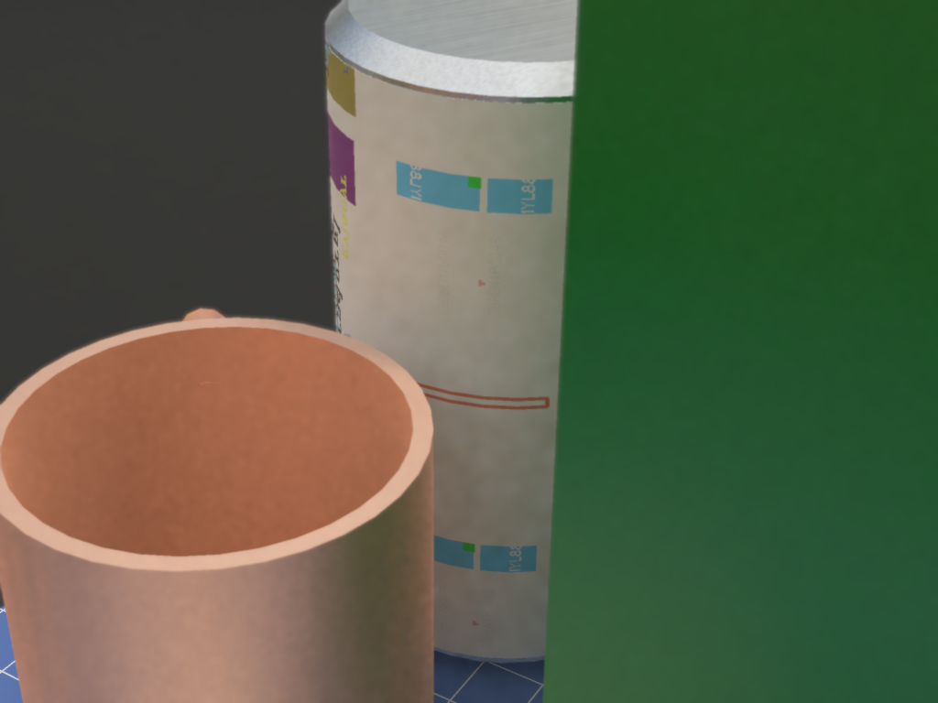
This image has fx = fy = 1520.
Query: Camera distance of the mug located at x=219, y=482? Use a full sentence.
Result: The mug located at x=219, y=482 sits 26.8 cm from the camera.
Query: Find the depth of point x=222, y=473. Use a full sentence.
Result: The z-distance from the camera to point x=222, y=473 is 26.7 cm.
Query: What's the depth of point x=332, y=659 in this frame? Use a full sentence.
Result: In camera coordinates, point x=332, y=659 has a depth of 21.4 cm.
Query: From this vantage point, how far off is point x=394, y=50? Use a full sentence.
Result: The distance between the lens and point x=394, y=50 is 23.8 cm.
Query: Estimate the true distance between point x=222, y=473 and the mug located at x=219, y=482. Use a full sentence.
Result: A straight line from point x=222, y=473 to the mug located at x=219, y=482 would be 0.2 cm long.
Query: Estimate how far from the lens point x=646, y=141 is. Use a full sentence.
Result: Point x=646, y=141 has a depth from the camera of 15.0 cm.
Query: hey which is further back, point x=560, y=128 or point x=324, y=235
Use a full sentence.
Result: For point x=560, y=128 versus point x=324, y=235, the deeper object is point x=324, y=235.
